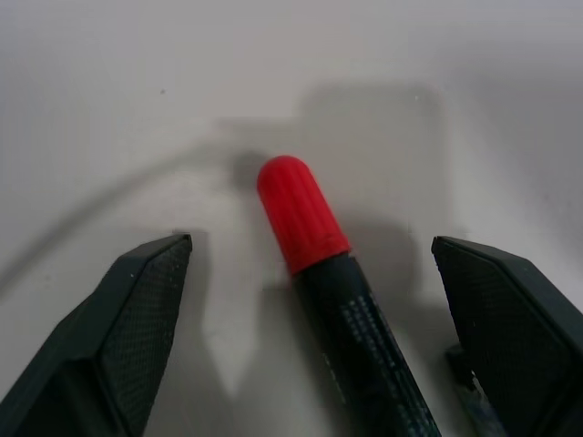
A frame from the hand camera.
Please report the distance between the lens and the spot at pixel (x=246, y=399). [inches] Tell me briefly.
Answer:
The depth of the spot at pixel (x=246, y=399) is 3.5 inches.
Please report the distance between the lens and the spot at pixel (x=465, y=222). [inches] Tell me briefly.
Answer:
The depth of the spot at pixel (x=465, y=222) is 4.4 inches.
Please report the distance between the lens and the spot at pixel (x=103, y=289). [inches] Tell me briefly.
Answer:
The depth of the spot at pixel (x=103, y=289) is 2.6 inches.
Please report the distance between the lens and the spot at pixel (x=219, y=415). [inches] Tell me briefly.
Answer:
The depth of the spot at pixel (x=219, y=415) is 3.5 inches.
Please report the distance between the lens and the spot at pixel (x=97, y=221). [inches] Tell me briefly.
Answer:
The depth of the spot at pixel (x=97, y=221) is 4.0 inches.
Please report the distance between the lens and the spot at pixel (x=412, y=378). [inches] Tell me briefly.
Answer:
The depth of the spot at pixel (x=412, y=378) is 3.2 inches.
